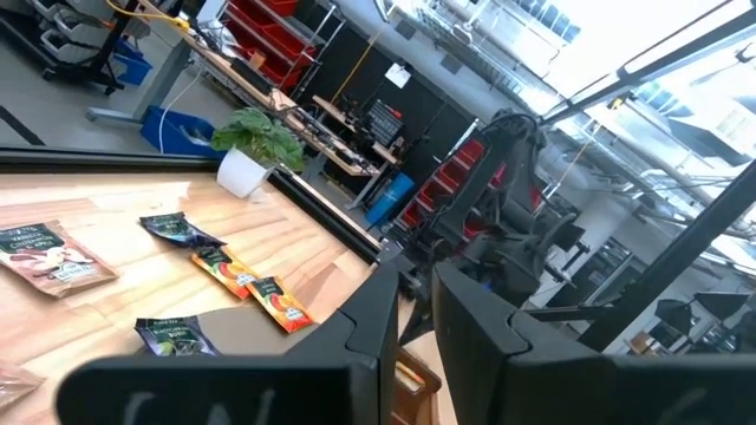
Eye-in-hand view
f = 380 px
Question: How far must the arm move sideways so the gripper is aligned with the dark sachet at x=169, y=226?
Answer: Probably 249 mm left.

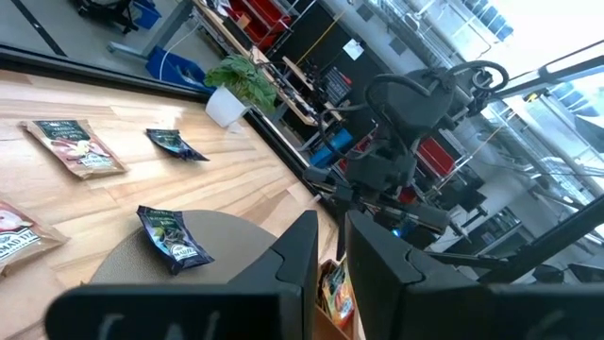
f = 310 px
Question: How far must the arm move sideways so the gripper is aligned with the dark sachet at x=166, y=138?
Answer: Probably 206 mm left.

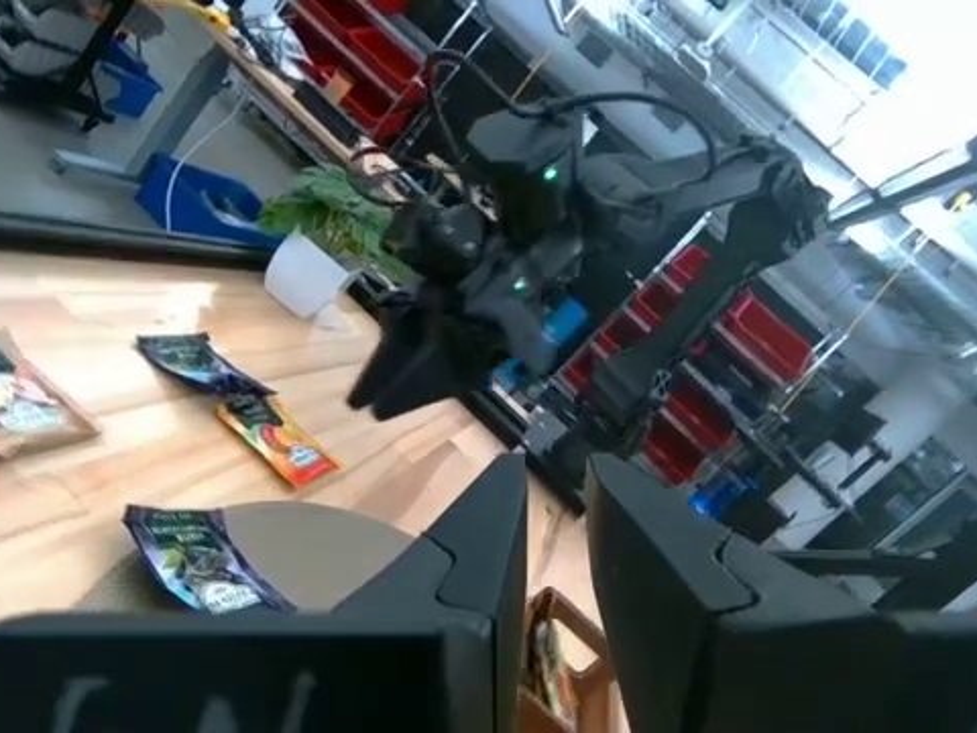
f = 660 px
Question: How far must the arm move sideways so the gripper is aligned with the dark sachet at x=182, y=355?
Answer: Probably 220 mm left.

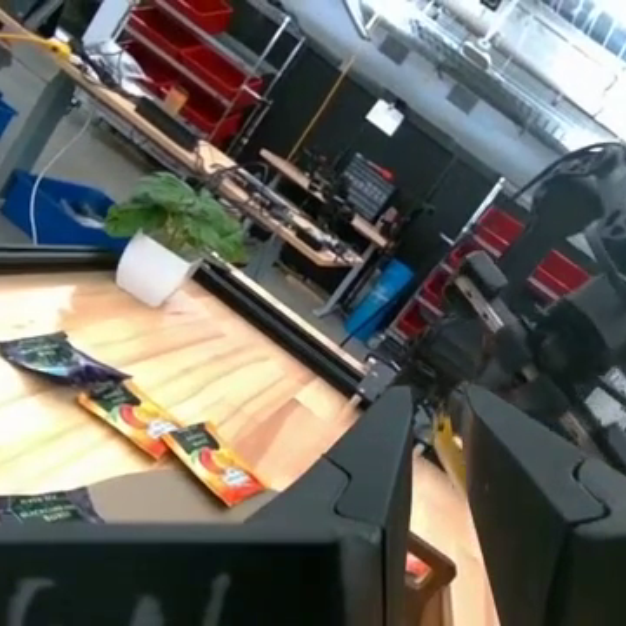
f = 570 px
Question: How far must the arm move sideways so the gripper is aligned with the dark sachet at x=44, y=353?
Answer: Probably 270 mm left.

